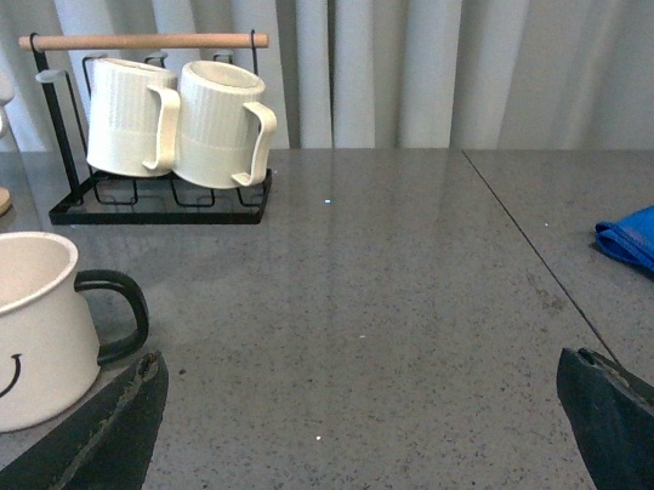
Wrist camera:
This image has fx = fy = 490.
The z-distance from the camera to the spot at pixel (x=217, y=331) is 35.0 centimeters.
The spot at pixel (x=148, y=445) appears at a camera distance of 8.8 centimeters.
Weighing the spot at pixel (x=432, y=177) against the spot at pixel (x=262, y=334) for camera distance, the nearer is the spot at pixel (x=262, y=334).
The distance from the camera to the spot at pixel (x=47, y=294) comes out to 24.5 centimeters.
Measured from the camera, the closer of the spot at pixel (x=80, y=26) and the spot at pixel (x=428, y=428) is the spot at pixel (x=428, y=428).
The spot at pixel (x=148, y=445) lies at a distance from the spot at pixel (x=262, y=334) of about 26.4 centimeters.
A string stretched from the spot at pixel (x=217, y=331) to the spot at pixel (x=47, y=294) would measure 13.0 centimeters.
